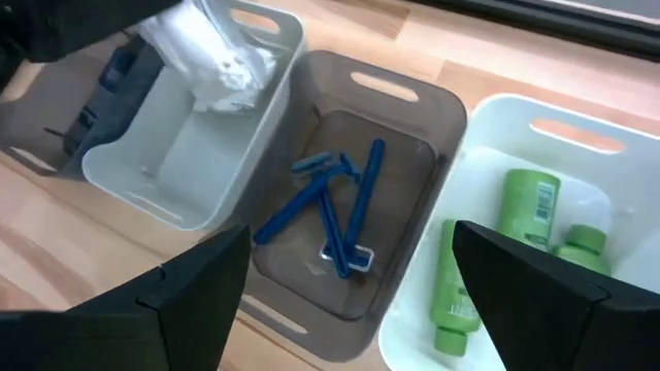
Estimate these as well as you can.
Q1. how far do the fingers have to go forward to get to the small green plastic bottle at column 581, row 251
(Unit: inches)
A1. 4.3 in in the pointing direction.

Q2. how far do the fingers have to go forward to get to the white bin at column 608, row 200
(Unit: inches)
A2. 5.8 in in the pointing direction.

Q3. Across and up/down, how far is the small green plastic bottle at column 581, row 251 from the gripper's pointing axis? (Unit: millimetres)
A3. Shift 169 mm right and 73 mm down.

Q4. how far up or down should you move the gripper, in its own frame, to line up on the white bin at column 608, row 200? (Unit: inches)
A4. It's 1.9 in down.

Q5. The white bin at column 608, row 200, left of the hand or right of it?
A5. Should be right.

